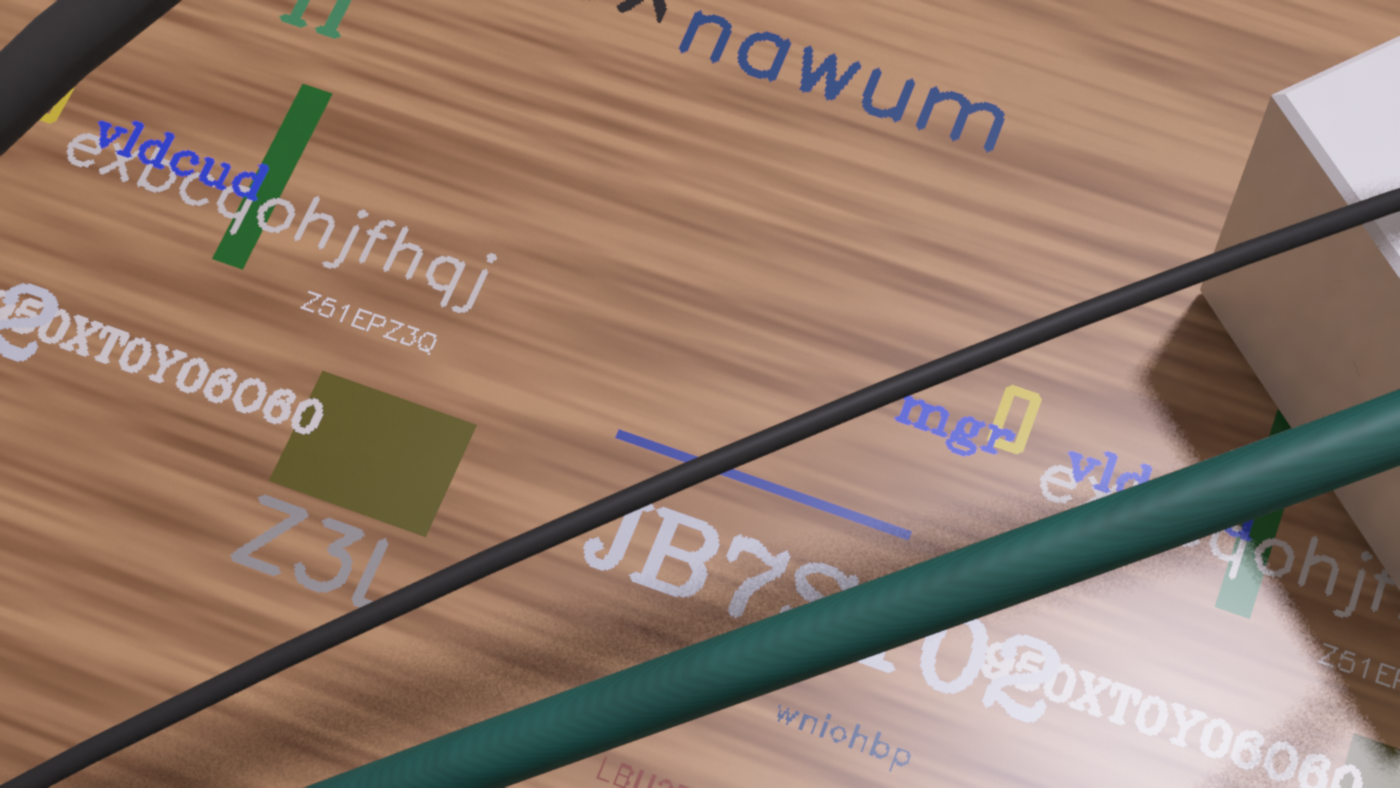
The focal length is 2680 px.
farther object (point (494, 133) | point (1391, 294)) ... point (494, 133)
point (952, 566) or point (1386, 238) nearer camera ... point (952, 566)
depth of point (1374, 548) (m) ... 0.649
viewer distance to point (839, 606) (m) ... 0.386
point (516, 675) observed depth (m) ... 0.639
